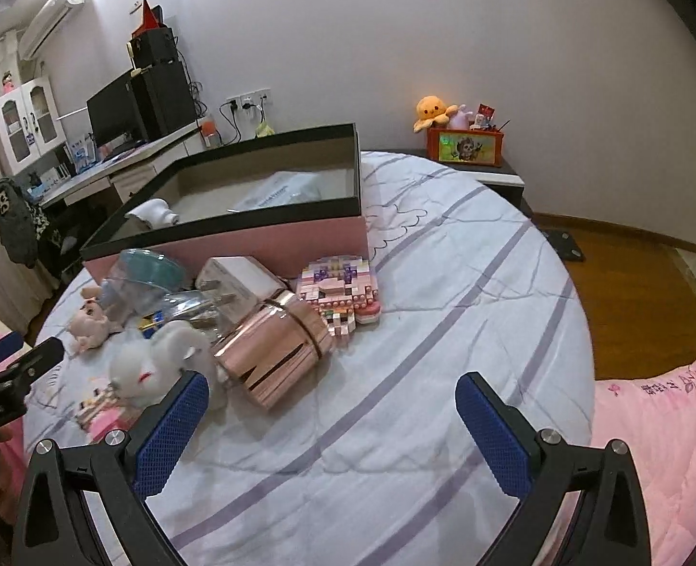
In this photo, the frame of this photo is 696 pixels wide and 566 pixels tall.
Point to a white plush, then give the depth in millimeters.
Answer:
(158, 365), 116 millimeters

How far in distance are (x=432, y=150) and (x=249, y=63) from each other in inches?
38.24

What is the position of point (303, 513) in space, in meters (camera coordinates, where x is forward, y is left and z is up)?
(0.099, 0.018, -0.100)

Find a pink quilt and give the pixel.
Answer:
(662, 433)

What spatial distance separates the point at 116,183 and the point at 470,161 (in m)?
1.591

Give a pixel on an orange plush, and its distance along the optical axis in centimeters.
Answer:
[431, 110], 103.9 centimeters

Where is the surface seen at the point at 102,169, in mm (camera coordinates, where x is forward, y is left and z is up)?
(997, 1188, 573)

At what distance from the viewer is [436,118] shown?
3.401 feet

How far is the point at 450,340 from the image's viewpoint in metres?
0.161

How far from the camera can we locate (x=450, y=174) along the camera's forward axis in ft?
1.064

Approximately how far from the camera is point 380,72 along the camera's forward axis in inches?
43.05

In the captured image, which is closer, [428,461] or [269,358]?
[428,461]

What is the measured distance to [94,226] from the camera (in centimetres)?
137.1

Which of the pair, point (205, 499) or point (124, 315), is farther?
point (124, 315)

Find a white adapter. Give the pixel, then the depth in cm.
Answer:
(239,274), 16.1 cm

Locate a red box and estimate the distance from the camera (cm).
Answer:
(465, 146), 108.2 cm

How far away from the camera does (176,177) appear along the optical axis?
1.236ft

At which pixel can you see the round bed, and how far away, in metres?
(431,298), 0.187 metres

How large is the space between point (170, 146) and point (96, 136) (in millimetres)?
848

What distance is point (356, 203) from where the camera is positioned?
18.5 centimetres

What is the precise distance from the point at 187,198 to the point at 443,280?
1.202ft

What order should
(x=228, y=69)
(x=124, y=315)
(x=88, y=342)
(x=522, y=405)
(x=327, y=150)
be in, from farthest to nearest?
1. (x=228, y=69)
2. (x=327, y=150)
3. (x=124, y=315)
4. (x=88, y=342)
5. (x=522, y=405)

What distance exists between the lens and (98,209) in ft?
4.662
